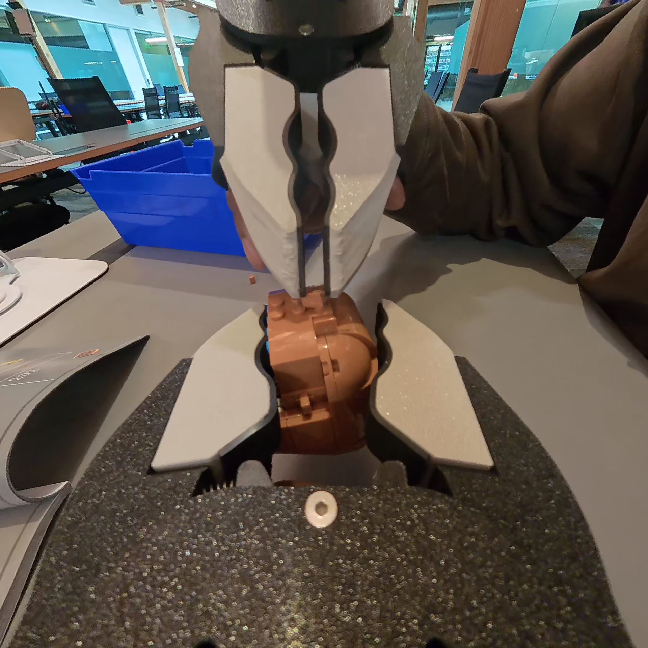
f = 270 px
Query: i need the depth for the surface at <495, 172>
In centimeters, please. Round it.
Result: 27 centimeters
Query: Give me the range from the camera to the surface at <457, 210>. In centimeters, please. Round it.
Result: 30 centimeters
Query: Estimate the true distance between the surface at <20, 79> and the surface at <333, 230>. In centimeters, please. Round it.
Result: 734 centimeters
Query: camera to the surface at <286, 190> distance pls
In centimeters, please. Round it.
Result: 9 centimeters
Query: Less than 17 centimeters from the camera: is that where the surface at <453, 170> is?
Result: no
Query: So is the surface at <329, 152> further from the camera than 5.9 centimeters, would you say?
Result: yes
